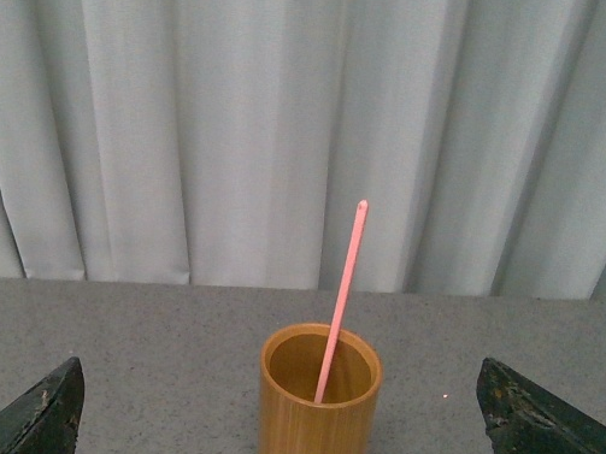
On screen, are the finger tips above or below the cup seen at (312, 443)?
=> Above
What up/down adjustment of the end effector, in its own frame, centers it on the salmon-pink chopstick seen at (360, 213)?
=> Down by 70 millimetres
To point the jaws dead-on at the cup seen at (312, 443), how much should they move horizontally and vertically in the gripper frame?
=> Right by 45 millimetres; down by 189 millimetres
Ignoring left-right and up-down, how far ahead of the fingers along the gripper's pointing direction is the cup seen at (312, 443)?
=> 135 millimetres
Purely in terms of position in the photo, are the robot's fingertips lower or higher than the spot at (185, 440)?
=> Higher
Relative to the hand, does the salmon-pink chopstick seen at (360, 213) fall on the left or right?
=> Right
